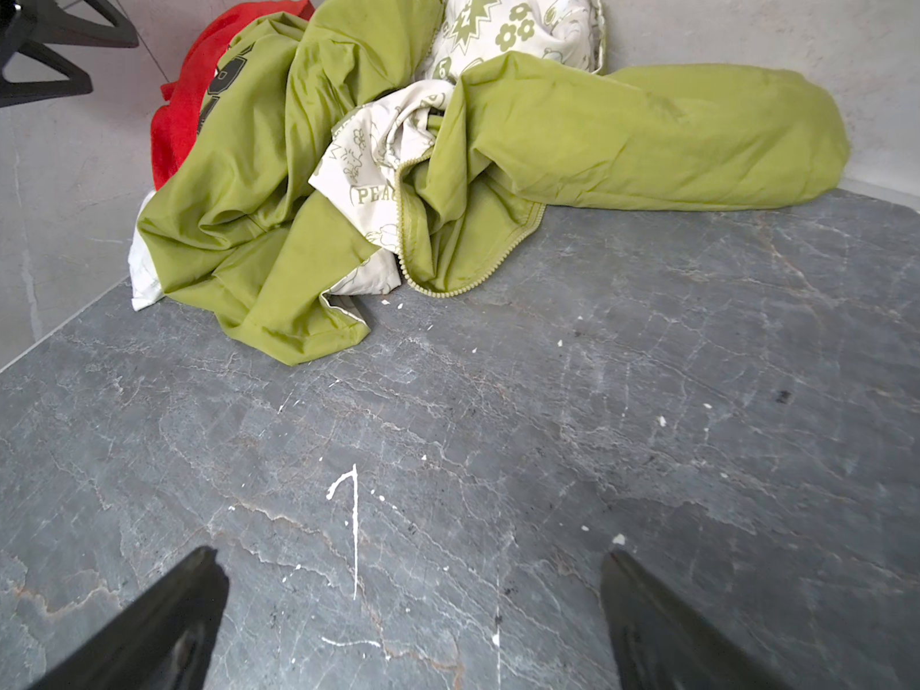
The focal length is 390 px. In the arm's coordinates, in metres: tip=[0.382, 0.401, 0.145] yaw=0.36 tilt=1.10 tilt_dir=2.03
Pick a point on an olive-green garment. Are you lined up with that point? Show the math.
Olive-green garment: at (693, 137)
Where the gripper would land if it went straight down: (460, 602)
Error right in the image ≈ 0.178 m
Error up in the image ≈ 0.231 m
Image right, in the arm's axes = (cos(yaw), sin(yaw)) = (cos(0.36), sin(0.36)) = (0.936, 0.352)
Image up, in the arm's axes = (-sin(yaw), cos(yaw)) = (-0.352, 0.936)
Move = error right × image right + error up × image up = 0.178 × (0.936, 0.352) + 0.231 × (-0.352, 0.936) = (0.085, 0.279) m
New position = tip + move = (0.382, 0.401) + (0.085, 0.279) = (0.467, 0.680) m
Distance to move = √(0.085² + 0.279²) = 0.292 m
Lined up (within 0.02 m)? 0.292 ≥ 0.02, so no
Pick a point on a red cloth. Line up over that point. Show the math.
Red cloth: at (176, 118)
Where the gripper would land if it went straight down: (460, 602)
Error right in the image ≈ -0.216 m
Error up in the image ≈ 0.344 m
Image right, in the arm's axes = (cos(yaw), sin(yaw)) = (cos(0.36), sin(0.36)) = (0.936, 0.352)
Image up, in the arm's axes = (-sin(yaw), cos(yaw)) = (-0.352, 0.936)
Move = error right × image right + error up × image up = -0.216 × (0.936, 0.352) + 0.344 × (-0.352, 0.936) = (-0.323, 0.246) m
New position = tip + move = (0.382, 0.401) + (-0.323, 0.246) = (0.059, 0.647) m
Distance to move = √((-0.323)² + 0.246²) = 0.406 m
Lined up already (within 0.02 m)? 0.406 ≥ 0.02, so no
